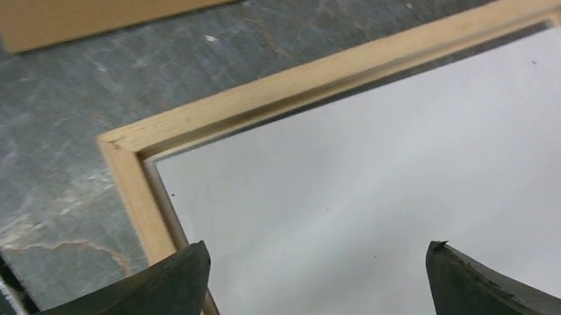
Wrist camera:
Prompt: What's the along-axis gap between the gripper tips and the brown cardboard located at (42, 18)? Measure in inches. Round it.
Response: About 5 inches.

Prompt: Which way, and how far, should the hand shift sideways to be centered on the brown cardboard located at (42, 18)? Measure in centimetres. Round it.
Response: Left by 15 centimetres.

